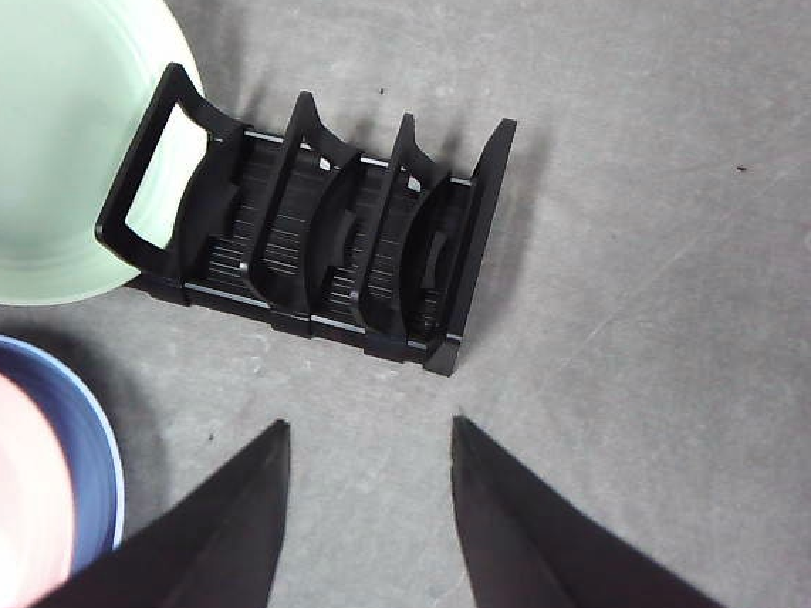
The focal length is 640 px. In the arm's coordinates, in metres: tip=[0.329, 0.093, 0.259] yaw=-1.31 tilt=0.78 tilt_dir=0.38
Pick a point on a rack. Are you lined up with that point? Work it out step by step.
Rack: pixel (316, 232)
Going straight down, the gripper lands at: (415, 516)
Error right in the image ≈ -0.052 m
Error up in the image ≈ 0.147 m
Image right, in the arm's axes = (cos(yaw), sin(yaw)) = (cos(-1.31), sin(-1.31)) = (0.258, -0.966)
Image up, in the arm's axes = (-sin(yaw), cos(yaw)) = (0.966, 0.258)
Move = error right × image right + error up × image up = -0.052 × (0.258, -0.966) + 0.147 × (0.966, 0.258) = (0.129, 0.088) m
Target = tip + move = (0.329, 0.093) + (0.129, 0.088) = (0.458, 0.181) m
Distance to move = √(0.129² + 0.088²) = 0.156 m
Lined up (within 0.02 m)? 0.156 ≥ 0.02, so no
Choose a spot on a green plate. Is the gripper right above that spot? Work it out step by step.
Green plate: pixel (17, 118)
Going straight down, the gripper lands at: (415, 516)
Error right in the image ≈ -0.201 m
Error up in the image ≈ 0.189 m
Image right, in the arm's axes = (cos(yaw), sin(yaw)) = (cos(-1.31), sin(-1.31)) = (0.258, -0.966)
Image up, in the arm's axes = (-sin(yaw), cos(yaw)) = (0.966, 0.258)
Move = error right × image right + error up × image up = -0.201 × (0.258, -0.966) + 0.189 × (0.966, 0.258) = (0.131, 0.243) m
Target = tip + move = (0.329, 0.093) + (0.131, 0.243) = (0.460, 0.336) m
Distance to move = √(0.131² + 0.243²) = 0.276 m
Lined up (within 0.02 m)? 0.276 ≥ 0.02, so no
